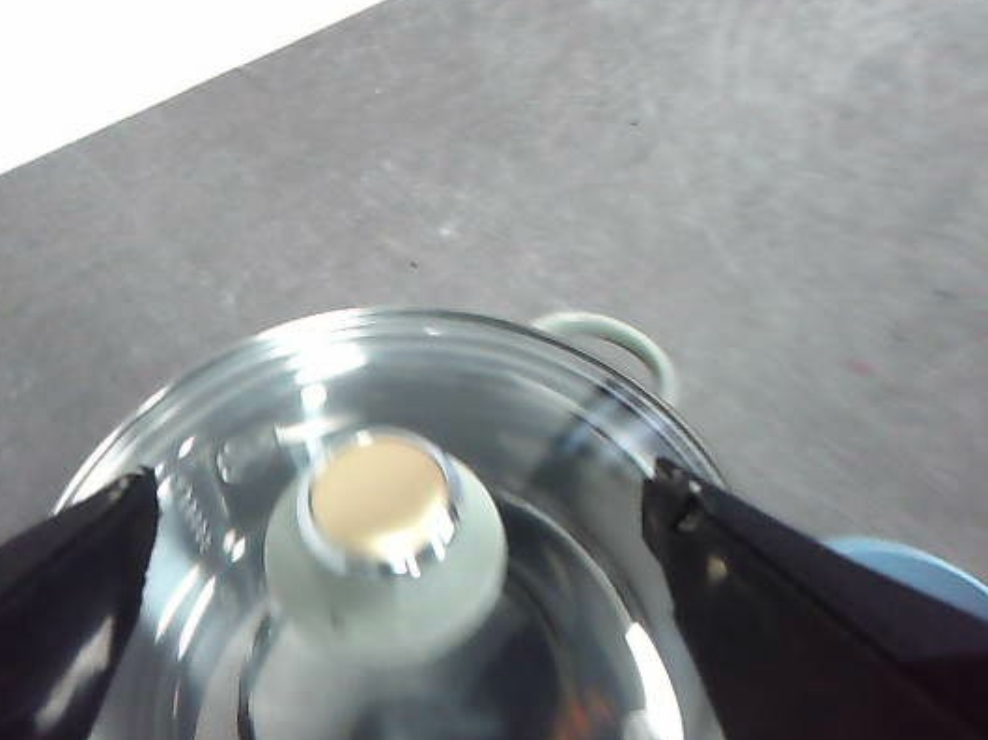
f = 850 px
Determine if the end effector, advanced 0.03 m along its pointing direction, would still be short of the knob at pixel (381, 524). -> Yes.
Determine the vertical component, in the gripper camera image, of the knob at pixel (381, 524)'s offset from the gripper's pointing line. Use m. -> down 0.060
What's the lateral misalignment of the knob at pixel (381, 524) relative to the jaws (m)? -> left 0.006
